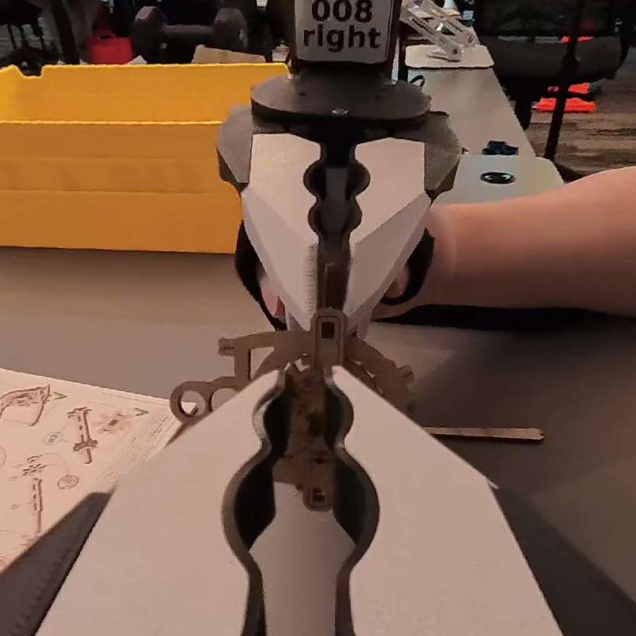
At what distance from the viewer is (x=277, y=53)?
134.6cm

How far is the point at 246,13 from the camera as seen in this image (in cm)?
119.9

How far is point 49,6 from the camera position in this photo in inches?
173.57

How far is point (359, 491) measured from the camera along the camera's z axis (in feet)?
0.312

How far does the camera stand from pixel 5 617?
0.069 m

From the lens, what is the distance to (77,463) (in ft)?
0.992
